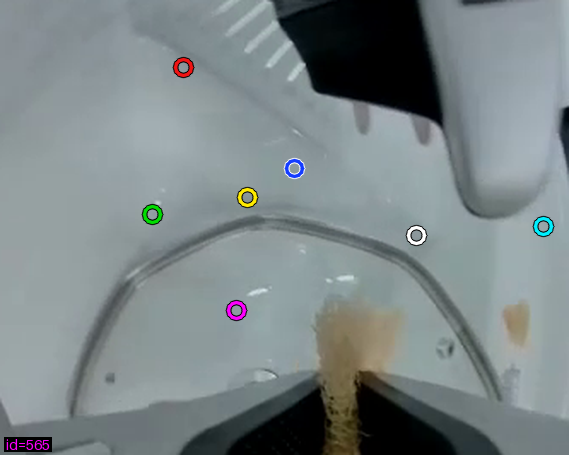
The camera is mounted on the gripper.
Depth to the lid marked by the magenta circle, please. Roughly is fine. 0.25 metres or so.
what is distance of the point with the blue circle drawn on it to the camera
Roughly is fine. The camera is 0.20 metres from the point with the blue circle drawn on it.
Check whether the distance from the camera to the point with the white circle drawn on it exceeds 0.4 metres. No.
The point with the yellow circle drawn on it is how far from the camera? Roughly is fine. About 0.23 metres.
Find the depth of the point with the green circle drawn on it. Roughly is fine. Maybe 0.22 metres.
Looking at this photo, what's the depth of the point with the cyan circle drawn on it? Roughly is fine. Approximately 0.16 metres.
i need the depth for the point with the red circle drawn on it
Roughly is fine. Estimated at 0.19 metres.
